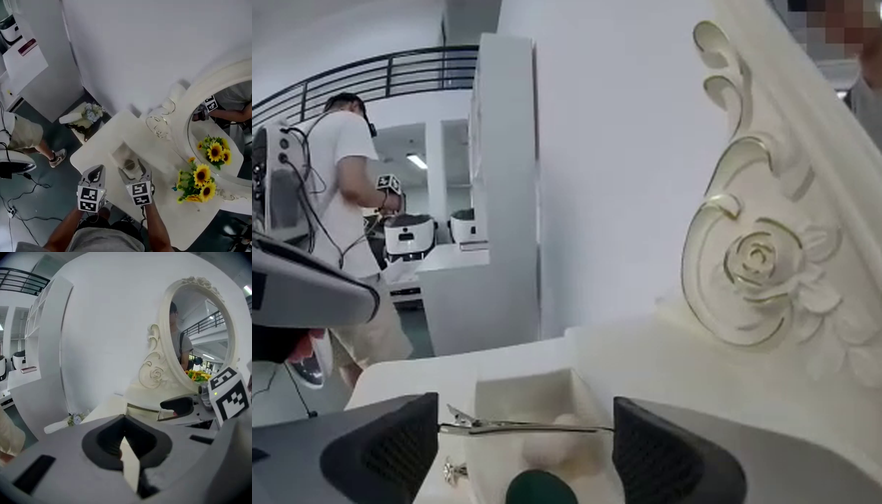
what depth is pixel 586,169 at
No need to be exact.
~23 in.
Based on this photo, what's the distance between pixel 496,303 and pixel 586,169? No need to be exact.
~30 in.
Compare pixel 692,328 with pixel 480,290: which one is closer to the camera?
Pixel 692,328.
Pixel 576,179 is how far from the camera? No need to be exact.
~26 in.
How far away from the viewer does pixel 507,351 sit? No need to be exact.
~12 in.
